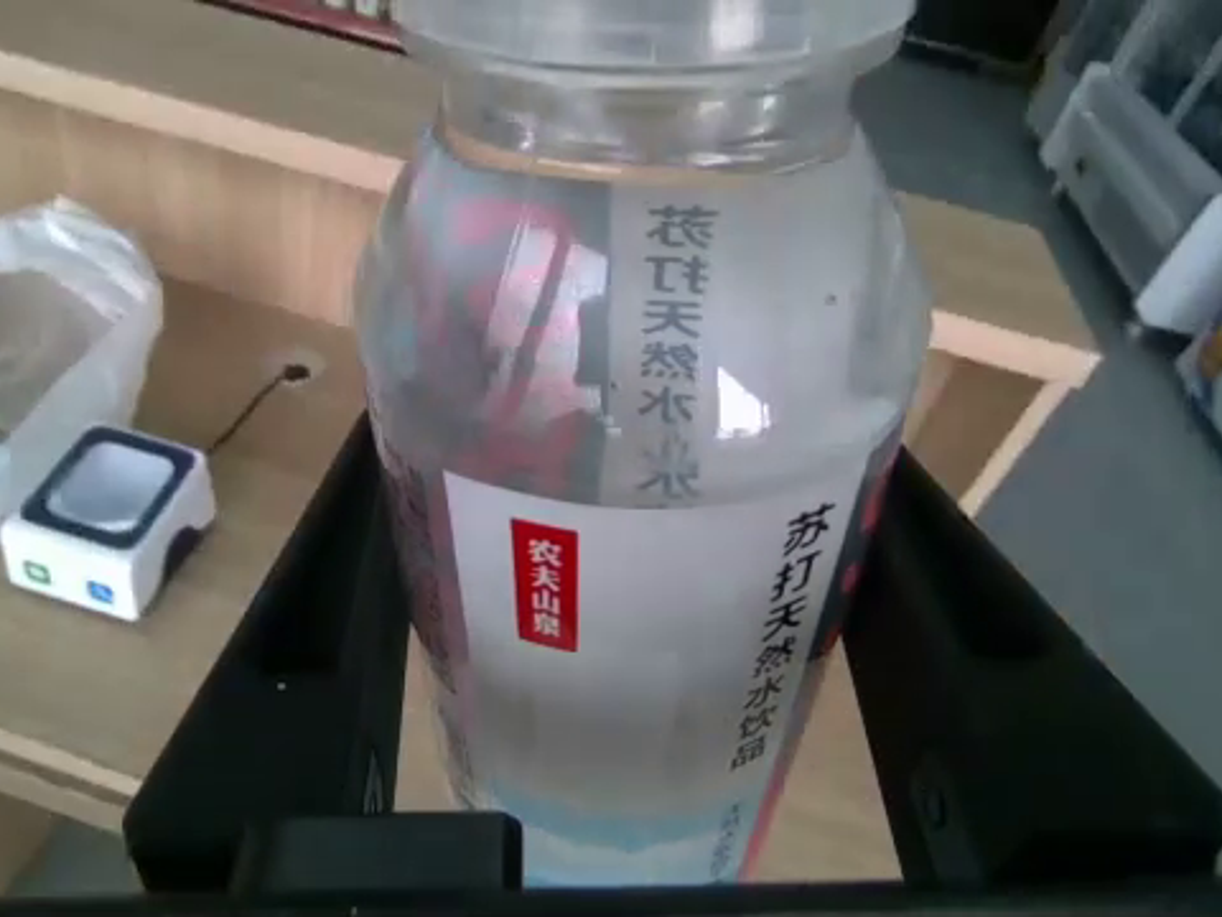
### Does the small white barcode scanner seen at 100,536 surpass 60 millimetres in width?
Yes

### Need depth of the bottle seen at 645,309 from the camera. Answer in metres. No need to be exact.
0.07

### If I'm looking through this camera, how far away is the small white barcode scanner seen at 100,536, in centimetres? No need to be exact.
53

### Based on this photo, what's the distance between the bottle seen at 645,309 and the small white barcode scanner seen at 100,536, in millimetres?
549

